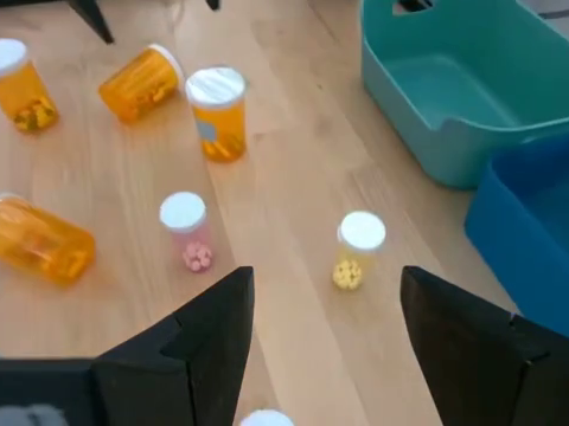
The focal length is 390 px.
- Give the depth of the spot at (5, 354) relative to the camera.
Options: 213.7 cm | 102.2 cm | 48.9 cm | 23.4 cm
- 23.4 cm
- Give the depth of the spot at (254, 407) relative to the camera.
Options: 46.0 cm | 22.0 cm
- 22.0 cm
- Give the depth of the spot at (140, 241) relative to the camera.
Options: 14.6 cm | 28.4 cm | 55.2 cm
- 28.4 cm
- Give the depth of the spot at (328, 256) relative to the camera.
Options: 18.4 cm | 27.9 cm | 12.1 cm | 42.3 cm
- 27.9 cm
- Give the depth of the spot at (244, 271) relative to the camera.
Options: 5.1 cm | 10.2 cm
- 10.2 cm
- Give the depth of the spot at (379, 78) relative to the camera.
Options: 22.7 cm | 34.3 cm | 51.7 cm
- 34.3 cm
